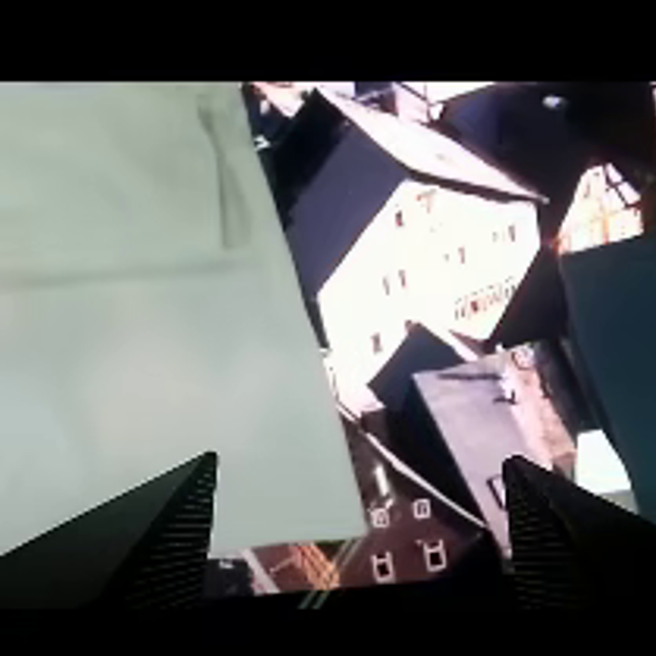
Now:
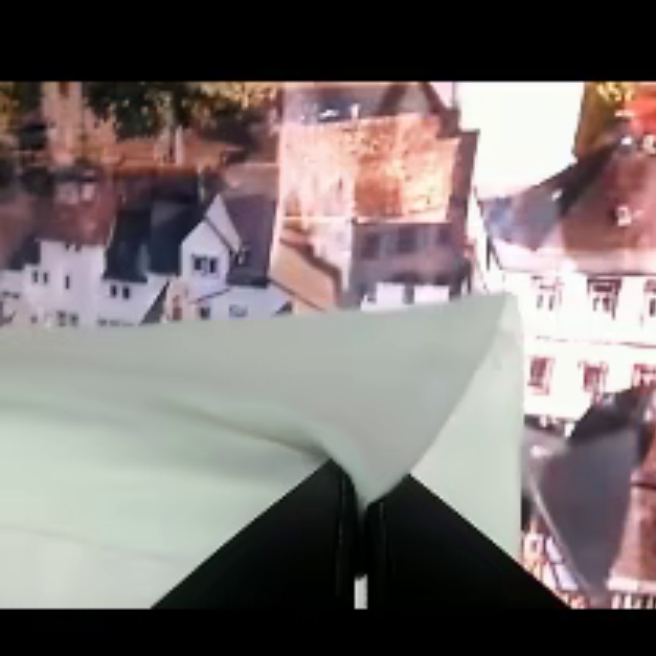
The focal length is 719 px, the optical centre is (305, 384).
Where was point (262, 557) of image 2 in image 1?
on the gripper
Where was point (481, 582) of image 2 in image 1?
on the gripper
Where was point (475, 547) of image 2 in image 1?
on the gripper
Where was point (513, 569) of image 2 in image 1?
on the gripper
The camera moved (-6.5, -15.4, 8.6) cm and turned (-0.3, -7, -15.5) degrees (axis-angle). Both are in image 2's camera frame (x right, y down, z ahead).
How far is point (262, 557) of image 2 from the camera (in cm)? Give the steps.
Match in image 1: it moves with the camera, so can't triangulate
Estimated depth ≈ 11.8 cm
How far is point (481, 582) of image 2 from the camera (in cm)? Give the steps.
Match in image 1: it moves with the camera, so can't triangulate
Estimated depth ≈ 10.9 cm
